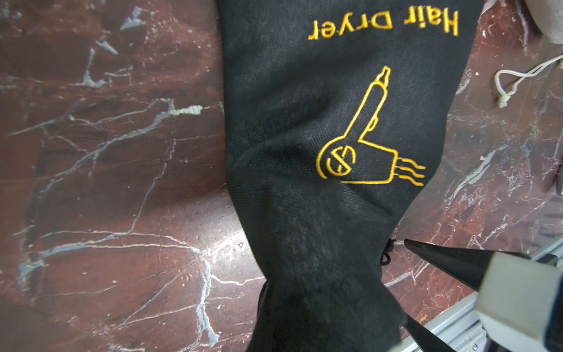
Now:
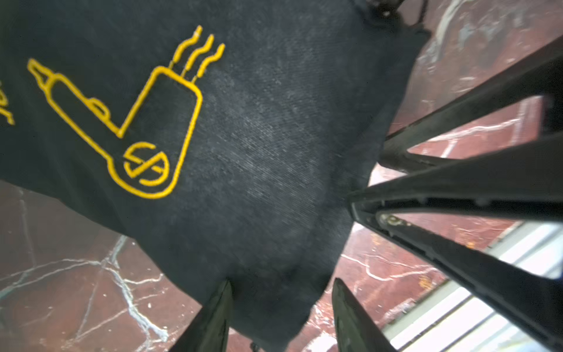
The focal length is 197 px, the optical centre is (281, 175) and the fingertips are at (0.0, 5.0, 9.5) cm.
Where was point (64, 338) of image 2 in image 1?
[105, 322]
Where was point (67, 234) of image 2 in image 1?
[187, 214]
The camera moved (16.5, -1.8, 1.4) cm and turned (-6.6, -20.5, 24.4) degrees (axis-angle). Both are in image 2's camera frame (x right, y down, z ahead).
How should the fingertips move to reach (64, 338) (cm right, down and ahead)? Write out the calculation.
Same point in image 1: (105, 322)
Lens distortion: small
Corrected for the turn = (105, 322) rotated by (6.6, 20.5, -24.4) degrees = (261, 303)
Shift in x = 261 - 64 = 197 px
Pixels from centre = 261 - 281 = -20 px
Depth = (focal length * move right - pixels from centre * move ahead) / shift = (197 * 16.5 - (-20) * 1.4) / 197 = (3250.5 - (-28)) / 197 = 3278.5 / 197 = 16.6 cm
Right of the camera ~ -18.3 cm
Down from the camera ~ 12.9 cm
From the fingertips = (right, down, depth) - fingertips = (-18.3, 12.9, 16.6) - (0.0, 5.0, 9.5) = (-18.3, 7.9, 7.1) cm
Between the fingers? no
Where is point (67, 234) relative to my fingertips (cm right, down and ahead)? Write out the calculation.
Same point in image 1: (187, 214)
Lens distortion: small
Corrected for the turn = (187, 214) rotated by (6.6, 20.5, -24.4) degrees = (280, 207)
Shift in x = 280 - 67 = 213 px
Pixels from centre = 280 - 281 = -1 px
Depth = (focal length * move right - pixels from centre * move ahead) / shift = (197 * 16.5 - (-1) * 1.4) / 213 = (3250.5 - (-1.4)) / 213 = 3251.9 / 213 = 15.3 cm
Right of the camera ~ -16.6 cm
Down from the camera ~ 4.3 cm
From the fingertips = (right, down, depth) - fingertips = (-16.6, 4.3, 15.3) - (0.0, 5.0, 9.5) = (-16.6, -0.7, 5.8) cm
Between the fingers? no
